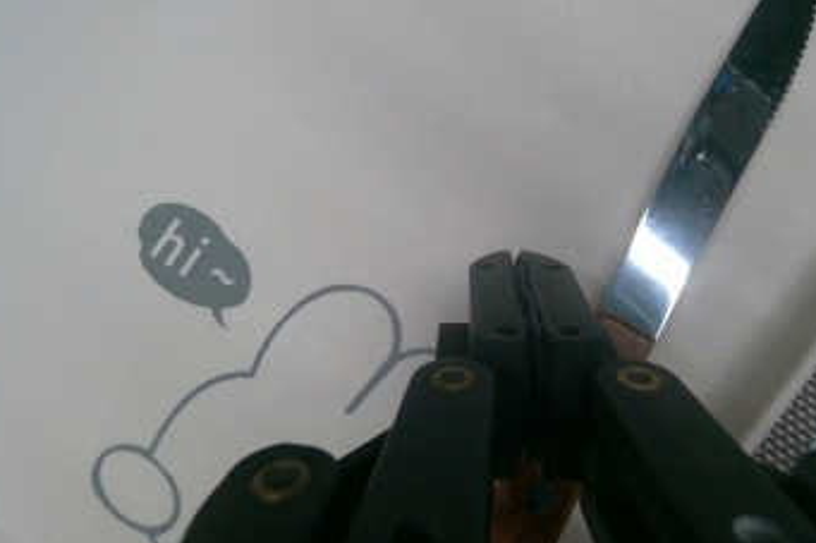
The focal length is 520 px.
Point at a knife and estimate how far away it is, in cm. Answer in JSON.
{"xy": [743, 99], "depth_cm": 11.5}
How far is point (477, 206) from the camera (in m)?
0.117
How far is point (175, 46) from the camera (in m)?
0.128
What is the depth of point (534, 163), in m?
0.118
